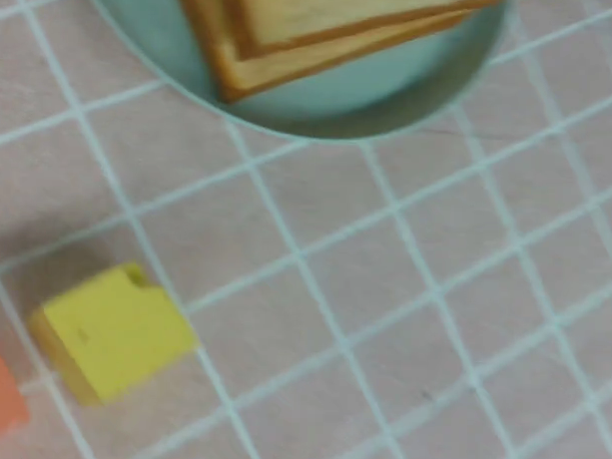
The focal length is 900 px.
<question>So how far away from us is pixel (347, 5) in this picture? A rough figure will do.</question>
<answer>~0.32 m.</answer>
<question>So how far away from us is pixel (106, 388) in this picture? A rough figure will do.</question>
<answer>~0.29 m.</answer>
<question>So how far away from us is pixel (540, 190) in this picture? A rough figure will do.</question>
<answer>~0.40 m.</answer>
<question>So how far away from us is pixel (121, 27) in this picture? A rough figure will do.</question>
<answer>~0.32 m.</answer>
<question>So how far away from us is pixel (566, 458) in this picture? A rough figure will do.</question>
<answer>~0.38 m.</answer>
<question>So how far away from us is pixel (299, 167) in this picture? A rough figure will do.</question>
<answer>~0.36 m.</answer>
